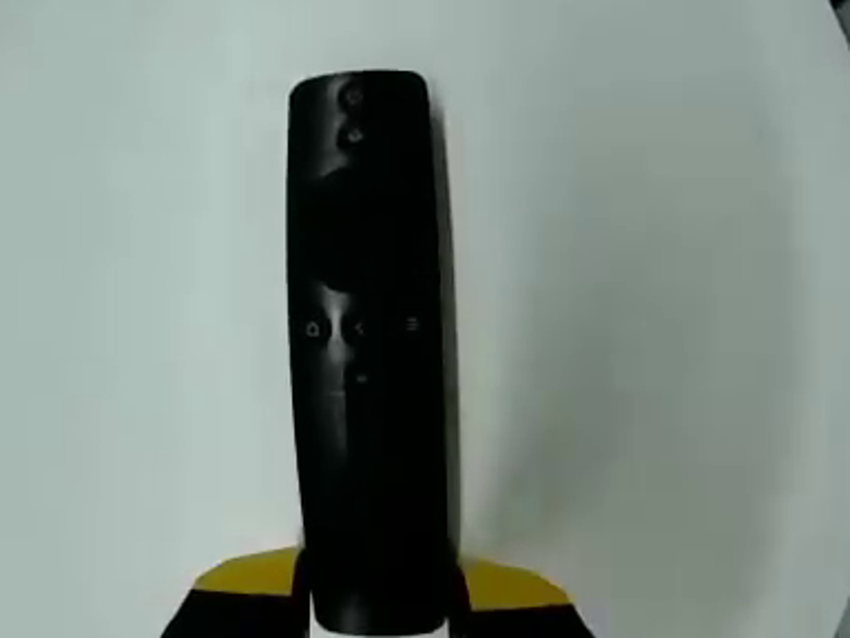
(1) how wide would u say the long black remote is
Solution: 35 millimeters
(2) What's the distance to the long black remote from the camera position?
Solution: 104 millimeters
